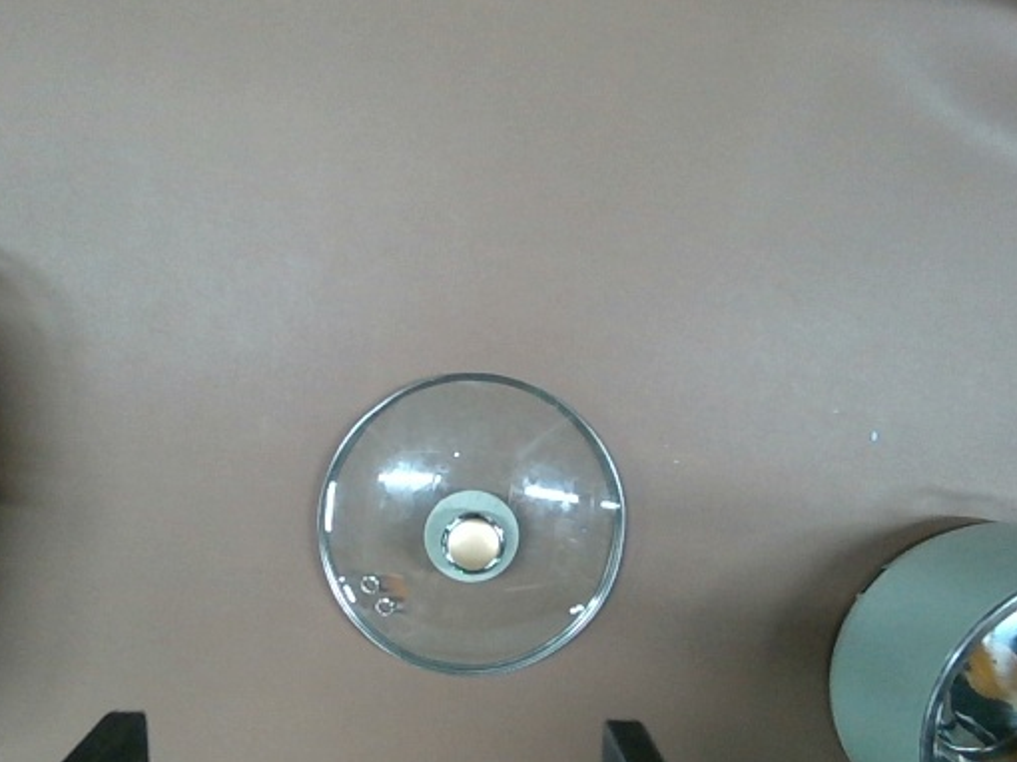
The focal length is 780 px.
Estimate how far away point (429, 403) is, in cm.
60.1
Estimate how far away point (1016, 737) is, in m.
0.577
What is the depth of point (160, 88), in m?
0.580
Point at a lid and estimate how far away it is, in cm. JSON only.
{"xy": [471, 523], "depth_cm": 55.6}
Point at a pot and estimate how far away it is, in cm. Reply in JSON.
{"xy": [920, 663], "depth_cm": 50.4}
